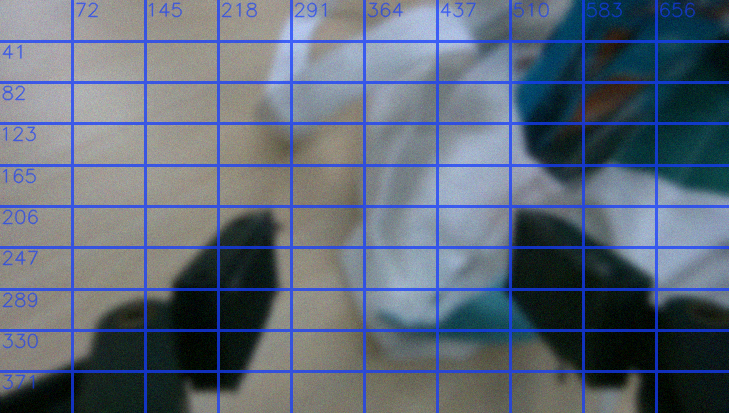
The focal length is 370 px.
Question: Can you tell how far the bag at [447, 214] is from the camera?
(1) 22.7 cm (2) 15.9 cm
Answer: (2)

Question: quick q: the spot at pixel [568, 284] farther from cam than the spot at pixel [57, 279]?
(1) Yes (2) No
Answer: (2)

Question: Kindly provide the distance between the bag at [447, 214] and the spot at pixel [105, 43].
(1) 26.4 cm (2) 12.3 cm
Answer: (1)

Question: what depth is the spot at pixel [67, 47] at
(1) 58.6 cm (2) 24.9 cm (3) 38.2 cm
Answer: (2)

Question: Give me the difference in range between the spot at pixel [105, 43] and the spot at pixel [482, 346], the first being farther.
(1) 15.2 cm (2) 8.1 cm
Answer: (2)

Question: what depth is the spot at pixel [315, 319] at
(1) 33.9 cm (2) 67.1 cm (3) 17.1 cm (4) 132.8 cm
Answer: (3)

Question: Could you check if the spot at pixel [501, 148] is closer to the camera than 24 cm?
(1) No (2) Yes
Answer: (2)

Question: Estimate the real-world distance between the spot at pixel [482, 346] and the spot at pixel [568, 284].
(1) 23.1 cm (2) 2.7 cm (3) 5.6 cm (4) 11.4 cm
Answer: (4)

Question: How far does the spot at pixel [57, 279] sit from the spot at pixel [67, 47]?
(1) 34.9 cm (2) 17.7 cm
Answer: (2)

